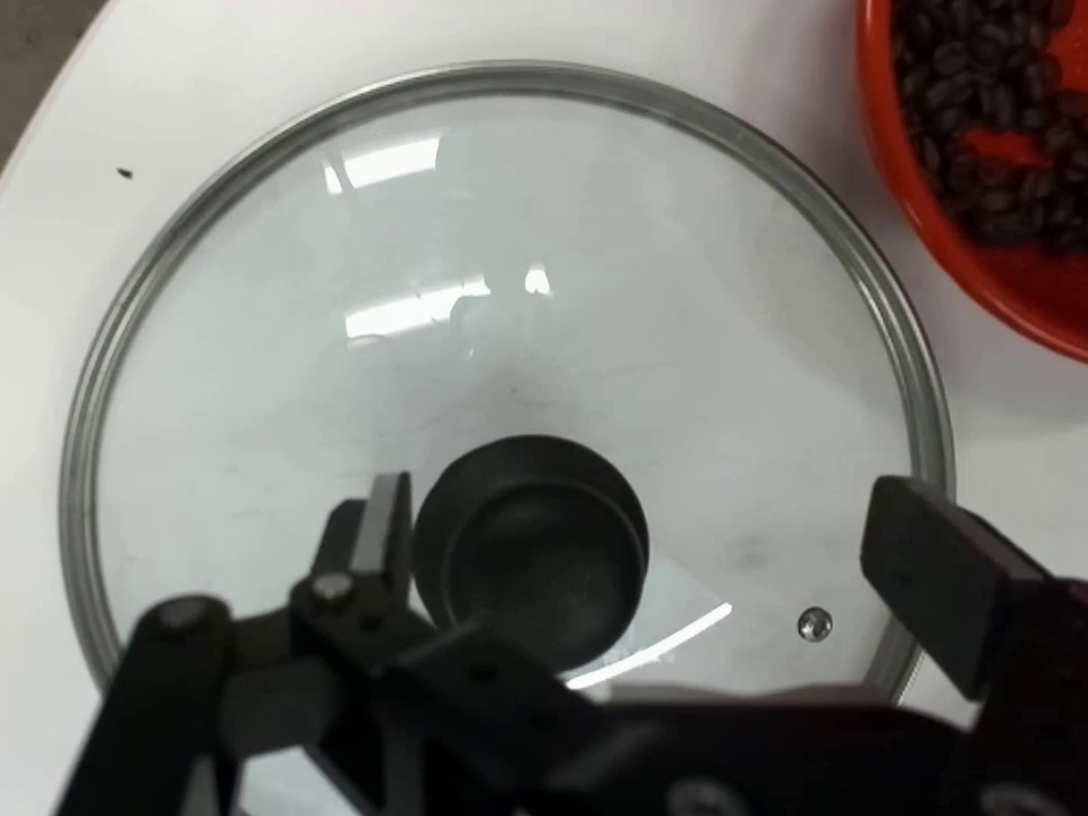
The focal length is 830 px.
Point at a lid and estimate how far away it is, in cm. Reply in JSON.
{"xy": [520, 251], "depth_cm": 22.7}
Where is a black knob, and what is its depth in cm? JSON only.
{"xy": [530, 536], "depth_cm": 18.3}
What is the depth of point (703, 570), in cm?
24.2
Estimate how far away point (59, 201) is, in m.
0.219
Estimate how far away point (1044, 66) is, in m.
0.224
